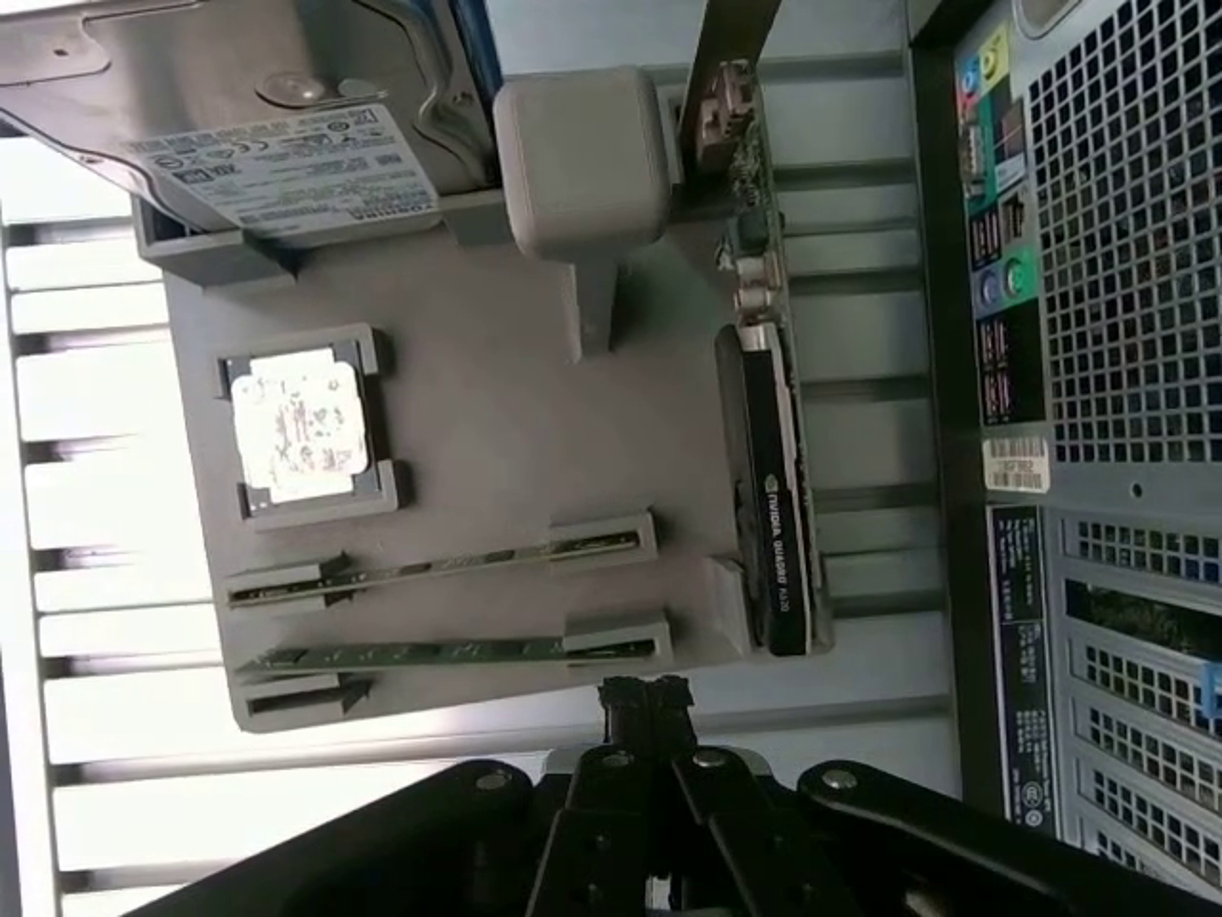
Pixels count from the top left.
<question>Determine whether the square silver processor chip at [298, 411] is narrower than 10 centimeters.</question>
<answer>yep</answer>
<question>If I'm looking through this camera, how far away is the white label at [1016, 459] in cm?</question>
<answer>around 23.9 centimeters</answer>
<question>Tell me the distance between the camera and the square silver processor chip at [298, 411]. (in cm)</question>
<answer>around 25.3 centimeters</answer>
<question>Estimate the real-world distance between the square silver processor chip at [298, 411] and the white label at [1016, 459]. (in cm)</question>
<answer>around 23.6 centimeters</answer>
